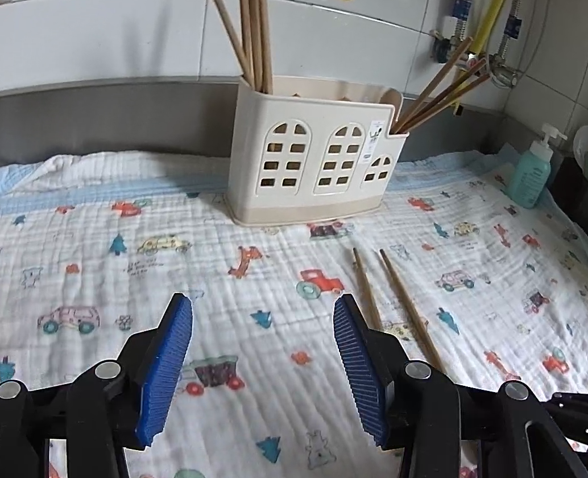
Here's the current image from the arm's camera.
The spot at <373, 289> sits 32.6 cm from the camera.
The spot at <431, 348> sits 27.8 cm from the camera.
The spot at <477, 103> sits 60.5 cm from the camera.
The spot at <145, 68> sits 35.0 cm from the camera.
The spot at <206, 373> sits 22.9 cm from the camera.
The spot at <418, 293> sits 32.9 cm from the camera.
